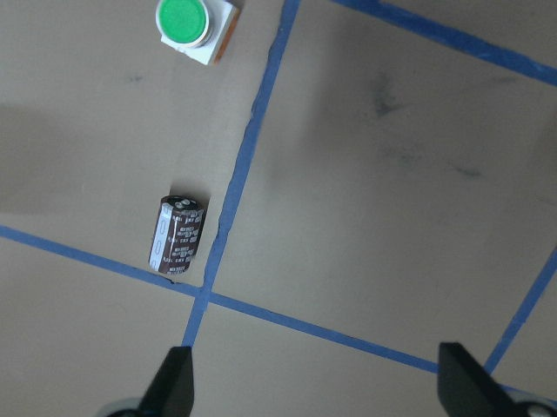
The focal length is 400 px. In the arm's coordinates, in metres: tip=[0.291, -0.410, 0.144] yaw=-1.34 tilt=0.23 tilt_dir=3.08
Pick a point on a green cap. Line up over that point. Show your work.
Green cap: pixel (187, 21)
Where the gripper would land: (310, 224)
Offset right in the picture ≈ -0.063 m
Offset up in the picture ≈ 0.132 m
Picture right, in the arm's axes = (cos(yaw), sin(yaw)) = (cos(-1.34), sin(-1.34)) = (0.229, -0.973)
Picture up, in the arm's axes = (-sin(yaw), cos(yaw)) = (0.973, 0.229)
Move = offset right × picture right + offset up × picture up = -0.063 × (0.229, -0.973) + 0.132 × (0.973, 0.229) = (0.114, 0.092) m
Goal = tip + move = (0.291, -0.410) + (0.114, 0.092) = (0.405, -0.318) m
Distance to move = √(0.114² + 0.092²) = 0.146 m
Lined up to begin with (within 0.02 m)? 0.146 ≥ 0.02, so no
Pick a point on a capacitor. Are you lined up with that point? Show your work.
Capacitor: pixel (176, 235)
Where the gripper would land: (310, 224)
Offset right in the picture ≈ -0.091 m
Offset up in the picture ≈ 0.003 m
Picture right, in the arm's axes = (cos(yaw), sin(yaw)) = (cos(-1.34), sin(-1.34)) = (0.229, -0.973)
Picture up, in the arm's axes = (-sin(yaw), cos(yaw)) = (0.973, 0.229)
Move = offset right × picture right + offset up × picture up = -0.091 × (0.229, -0.973) + 0.003 × (0.973, 0.229) = (-0.018, 0.089) m
Goal = tip + move = (0.291, -0.410) + (-0.018, 0.089) = (0.273, -0.321) m
Distance to move = √((-0.018)² + 0.089²) = 0.091 m
Lined up (within 0.02 m)? 0.091 ≥ 0.02, so no
